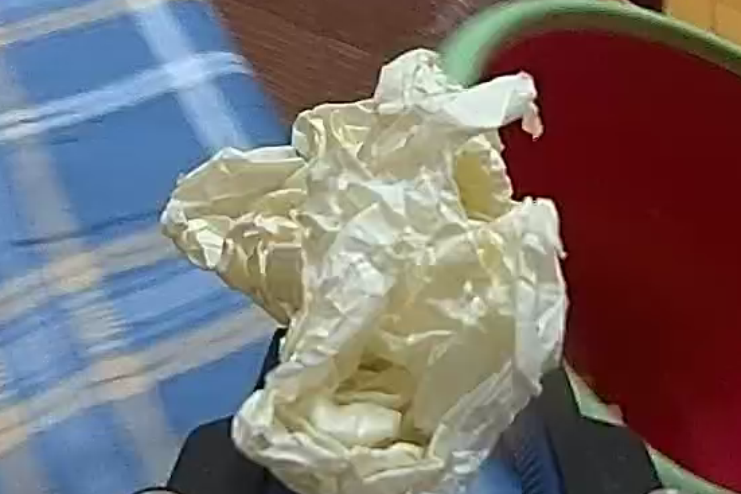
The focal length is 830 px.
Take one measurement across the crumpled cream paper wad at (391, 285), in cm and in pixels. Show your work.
True size ~ 5.2 cm
Edges: (330, 104), (462, 492)
Size in the image = sqrt((462 - 330)**2 + (492 - 104)**2) = 410 px
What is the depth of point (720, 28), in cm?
149.2
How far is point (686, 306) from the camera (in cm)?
43.5
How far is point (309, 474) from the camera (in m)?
0.085
